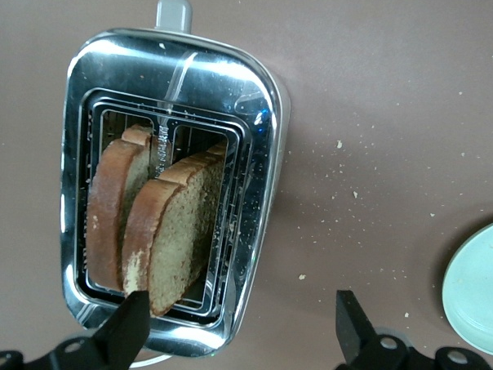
<question>If the hand sits mid-frame, which side of it, right or left, has less room to spare because of the mint-green plate @ <483, 278>?</question>
<answer>right</answer>
<question>If you kept only the pixel columns with index below width / 2, would the mint-green plate @ <483, 278> still be visible?</question>
<answer>no</answer>
